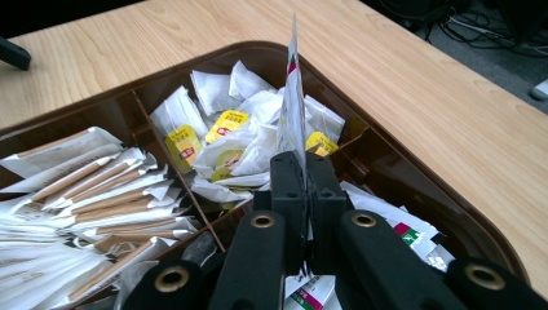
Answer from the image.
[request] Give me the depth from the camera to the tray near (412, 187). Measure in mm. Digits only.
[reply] 187
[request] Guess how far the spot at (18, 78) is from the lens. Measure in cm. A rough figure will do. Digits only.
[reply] 30
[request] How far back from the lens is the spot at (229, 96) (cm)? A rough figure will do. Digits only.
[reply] 23
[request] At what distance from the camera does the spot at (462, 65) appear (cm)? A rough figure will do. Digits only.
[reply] 33
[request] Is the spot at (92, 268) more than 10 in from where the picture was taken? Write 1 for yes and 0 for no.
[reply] 0
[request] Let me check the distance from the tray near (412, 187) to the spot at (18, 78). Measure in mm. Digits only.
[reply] 395
